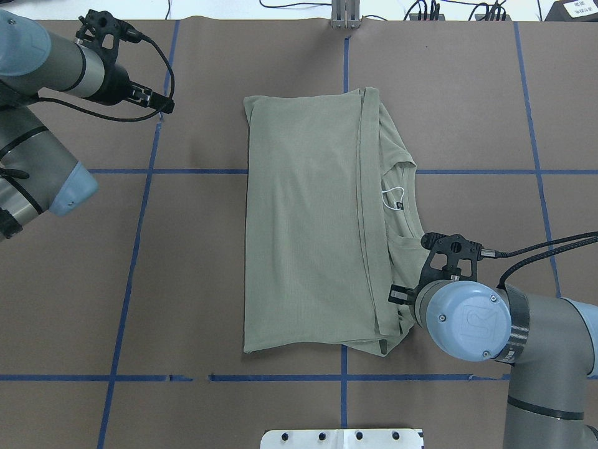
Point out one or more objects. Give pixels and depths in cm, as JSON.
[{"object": "aluminium clamp post", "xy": [345, 13], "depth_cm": 99.0}]
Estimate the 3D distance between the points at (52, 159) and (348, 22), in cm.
69.3
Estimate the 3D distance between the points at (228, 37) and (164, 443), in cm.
85.6
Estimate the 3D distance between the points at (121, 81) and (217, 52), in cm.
35.5
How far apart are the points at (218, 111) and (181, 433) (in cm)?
63.2
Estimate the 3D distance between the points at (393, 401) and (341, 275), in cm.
23.6
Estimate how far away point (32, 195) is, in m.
0.58
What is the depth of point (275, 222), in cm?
83.3
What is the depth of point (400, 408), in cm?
73.9
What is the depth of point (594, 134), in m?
0.94
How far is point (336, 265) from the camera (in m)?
0.82
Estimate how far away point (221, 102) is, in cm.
95.4
